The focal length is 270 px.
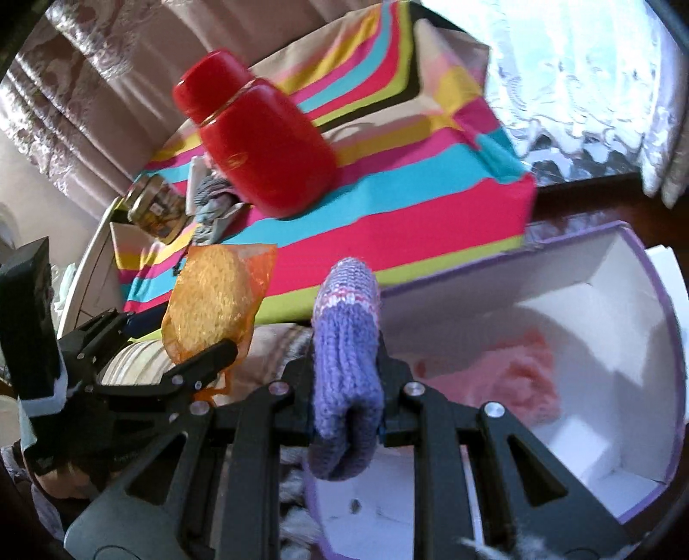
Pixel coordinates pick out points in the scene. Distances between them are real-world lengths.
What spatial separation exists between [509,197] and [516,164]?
5.0 centimetres

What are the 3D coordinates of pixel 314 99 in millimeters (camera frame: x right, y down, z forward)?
(-76, -388, 522)

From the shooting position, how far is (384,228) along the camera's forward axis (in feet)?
0.821

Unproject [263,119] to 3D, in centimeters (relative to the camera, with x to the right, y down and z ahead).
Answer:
(-8.8, -15.5, 23.7)

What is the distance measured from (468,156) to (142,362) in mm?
467

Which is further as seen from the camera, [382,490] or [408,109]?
[408,109]

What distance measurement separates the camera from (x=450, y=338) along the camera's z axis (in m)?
0.248

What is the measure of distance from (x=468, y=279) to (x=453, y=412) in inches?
5.74

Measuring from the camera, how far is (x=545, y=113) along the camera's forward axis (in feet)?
1.806

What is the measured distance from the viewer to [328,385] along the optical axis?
0.072 meters

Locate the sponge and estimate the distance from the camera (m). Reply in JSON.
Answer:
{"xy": [211, 302], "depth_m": 0.166}

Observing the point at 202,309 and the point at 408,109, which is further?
the point at 408,109

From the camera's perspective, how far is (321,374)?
77mm

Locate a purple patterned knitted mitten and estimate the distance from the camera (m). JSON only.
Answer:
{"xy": [347, 345], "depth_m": 0.083}

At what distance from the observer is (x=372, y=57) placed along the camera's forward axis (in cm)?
41.7

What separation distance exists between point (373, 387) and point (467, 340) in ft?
0.676

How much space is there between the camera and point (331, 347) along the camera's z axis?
0.083m

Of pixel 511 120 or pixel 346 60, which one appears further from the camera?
pixel 511 120

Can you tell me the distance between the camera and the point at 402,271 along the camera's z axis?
8.67 inches
